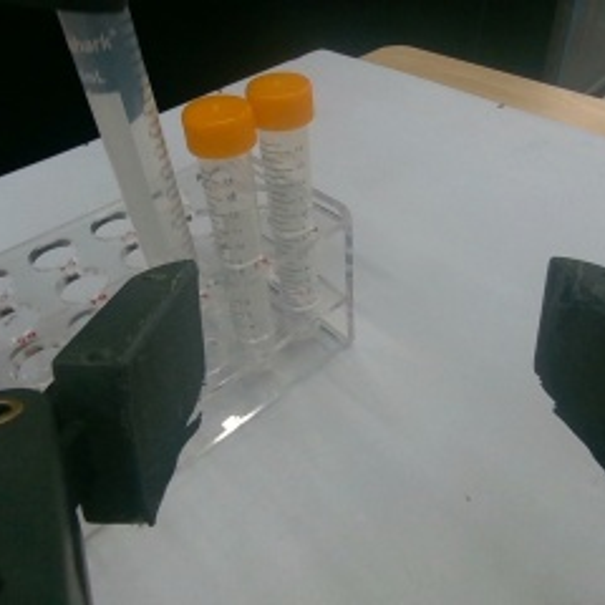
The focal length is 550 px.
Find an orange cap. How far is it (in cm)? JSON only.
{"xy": [278, 92], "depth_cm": 16.5}
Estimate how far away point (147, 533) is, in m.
0.19
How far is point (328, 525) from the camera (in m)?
0.19
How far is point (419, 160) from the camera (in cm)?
37.0
